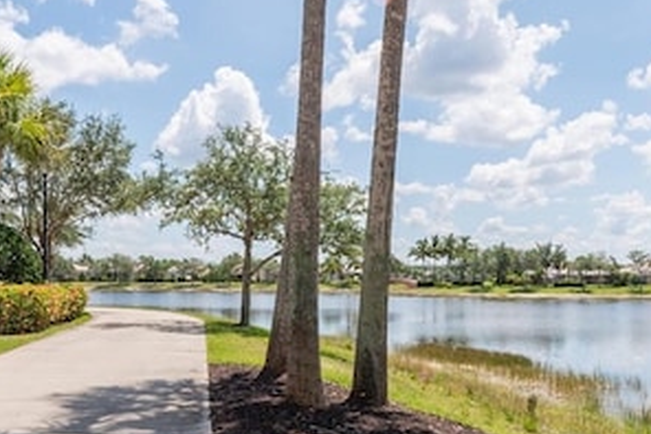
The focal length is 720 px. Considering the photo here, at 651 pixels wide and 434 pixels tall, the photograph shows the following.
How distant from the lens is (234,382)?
1076cm

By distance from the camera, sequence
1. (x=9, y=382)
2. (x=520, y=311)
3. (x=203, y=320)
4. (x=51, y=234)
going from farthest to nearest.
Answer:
(x=520, y=311)
(x=51, y=234)
(x=203, y=320)
(x=9, y=382)

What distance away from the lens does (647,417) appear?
1398 centimetres

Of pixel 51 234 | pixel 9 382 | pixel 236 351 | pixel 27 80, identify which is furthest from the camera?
pixel 51 234

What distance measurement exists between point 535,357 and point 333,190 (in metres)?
8.99

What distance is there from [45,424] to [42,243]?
24451mm

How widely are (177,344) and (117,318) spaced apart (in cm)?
974

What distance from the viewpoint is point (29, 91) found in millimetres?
20740

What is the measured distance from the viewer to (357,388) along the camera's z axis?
9.24 metres

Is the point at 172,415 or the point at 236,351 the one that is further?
the point at 236,351

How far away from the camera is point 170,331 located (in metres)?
19.2

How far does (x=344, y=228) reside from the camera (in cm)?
2425

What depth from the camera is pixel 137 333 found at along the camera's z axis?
18318 mm

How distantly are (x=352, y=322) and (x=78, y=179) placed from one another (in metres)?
15.9

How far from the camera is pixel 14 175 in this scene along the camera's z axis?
101 feet

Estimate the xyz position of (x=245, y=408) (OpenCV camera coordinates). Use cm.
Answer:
(-95, 231, 870)

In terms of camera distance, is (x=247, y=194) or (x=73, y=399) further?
(x=247, y=194)

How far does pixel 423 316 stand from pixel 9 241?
33592mm

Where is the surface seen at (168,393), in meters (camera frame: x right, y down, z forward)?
(-2.09, 2.37, 9.76)

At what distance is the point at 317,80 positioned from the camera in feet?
30.3

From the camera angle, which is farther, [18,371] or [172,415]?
[18,371]

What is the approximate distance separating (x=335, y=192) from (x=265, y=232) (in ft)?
8.99

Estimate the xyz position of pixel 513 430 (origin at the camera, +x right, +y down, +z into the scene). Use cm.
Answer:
(293, 332, 1099)
